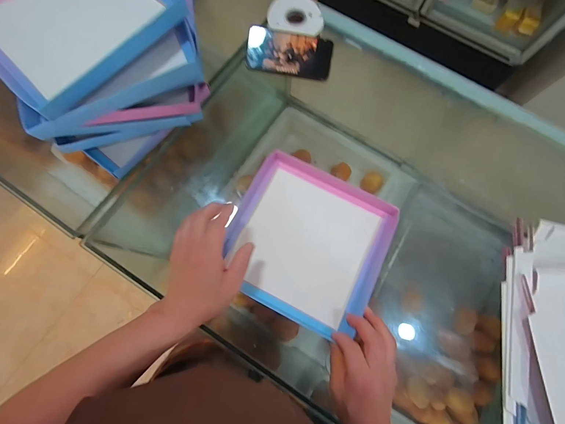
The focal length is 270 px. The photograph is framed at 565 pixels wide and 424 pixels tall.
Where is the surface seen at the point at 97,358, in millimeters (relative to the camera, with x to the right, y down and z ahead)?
(-202, 160, 297)

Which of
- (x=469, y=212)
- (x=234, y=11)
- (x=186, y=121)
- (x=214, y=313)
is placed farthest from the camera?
(x=234, y=11)

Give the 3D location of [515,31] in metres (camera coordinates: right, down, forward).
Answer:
(1.142, -0.886, 1.332)

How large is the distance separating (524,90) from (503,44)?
34.2cm

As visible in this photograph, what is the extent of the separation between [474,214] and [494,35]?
1106mm

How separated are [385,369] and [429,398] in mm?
437

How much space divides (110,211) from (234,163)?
0.423m

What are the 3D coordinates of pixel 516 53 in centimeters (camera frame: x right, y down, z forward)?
(112.0, -75.9, 129.9)

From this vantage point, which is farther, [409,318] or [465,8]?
[465,8]

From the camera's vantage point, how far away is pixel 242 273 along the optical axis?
345 mm

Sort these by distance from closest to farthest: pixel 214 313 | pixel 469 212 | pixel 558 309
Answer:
1. pixel 214 313
2. pixel 558 309
3. pixel 469 212

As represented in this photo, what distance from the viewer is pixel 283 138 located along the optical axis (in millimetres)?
860

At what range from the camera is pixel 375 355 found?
1.118 ft

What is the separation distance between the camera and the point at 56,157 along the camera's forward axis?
0.780 metres

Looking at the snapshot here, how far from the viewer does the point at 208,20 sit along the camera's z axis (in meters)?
1.256

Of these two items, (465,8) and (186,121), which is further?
(465,8)

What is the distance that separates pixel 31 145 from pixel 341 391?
0.983 metres

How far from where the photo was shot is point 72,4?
17.37 inches

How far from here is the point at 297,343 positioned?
2.334 feet

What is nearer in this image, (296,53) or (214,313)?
(214,313)

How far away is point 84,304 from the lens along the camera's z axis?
1346mm

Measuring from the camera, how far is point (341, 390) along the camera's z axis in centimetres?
34.6

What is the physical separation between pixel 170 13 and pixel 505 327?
0.627 metres
